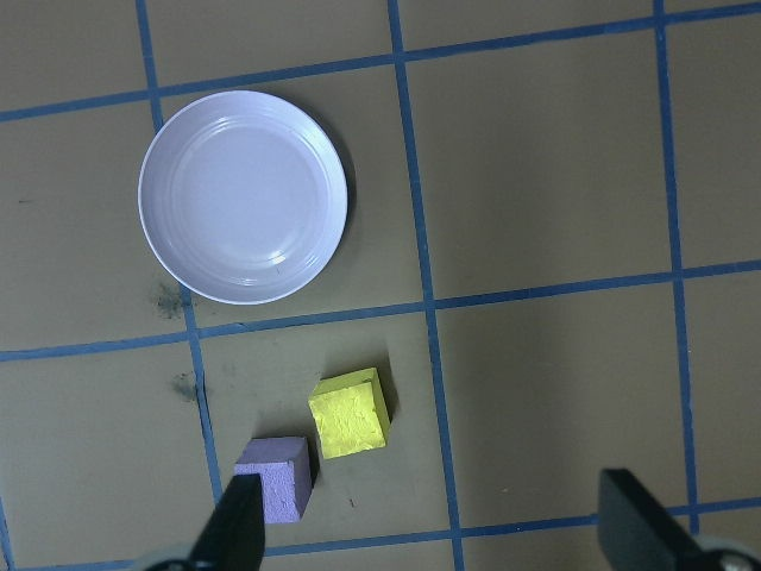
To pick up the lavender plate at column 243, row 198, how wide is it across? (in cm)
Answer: 20.2 cm
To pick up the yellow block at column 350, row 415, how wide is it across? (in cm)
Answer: 6.9 cm
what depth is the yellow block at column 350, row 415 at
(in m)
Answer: 0.500 m
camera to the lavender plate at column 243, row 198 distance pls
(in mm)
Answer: 538 mm
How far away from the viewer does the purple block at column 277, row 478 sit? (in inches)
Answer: 19.8 in
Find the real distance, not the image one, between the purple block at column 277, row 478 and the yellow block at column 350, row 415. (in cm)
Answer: 8.9 cm
